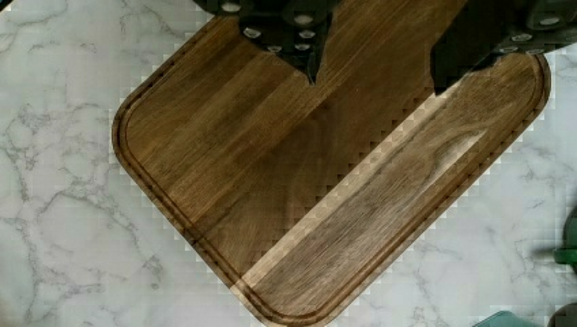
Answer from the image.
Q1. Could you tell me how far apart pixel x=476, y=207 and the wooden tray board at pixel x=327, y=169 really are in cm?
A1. It's about 15.2 centimetres.

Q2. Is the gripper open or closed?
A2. It is open.

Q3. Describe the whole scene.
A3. A brown wooden board with rounded corners and a groove around its edge lies at an angle on a white and grey marbled surface. Two black gripper fingers reach in from the top of the view. Parts of green items show at the right edge and near the bottom right corner.

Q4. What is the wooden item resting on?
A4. A white marbled surface.

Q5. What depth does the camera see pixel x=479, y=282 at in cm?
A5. I'd say 40.6 centimetres.

